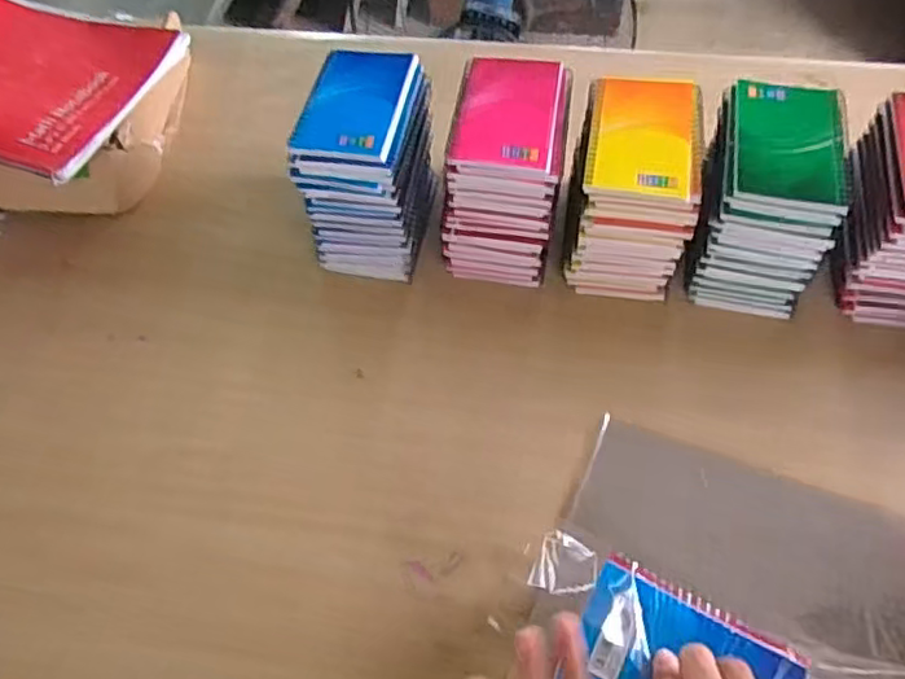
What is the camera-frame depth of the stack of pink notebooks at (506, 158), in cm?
67.2
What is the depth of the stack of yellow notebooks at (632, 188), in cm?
65.8
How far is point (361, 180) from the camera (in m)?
0.639
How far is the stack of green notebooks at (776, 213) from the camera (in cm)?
64.1
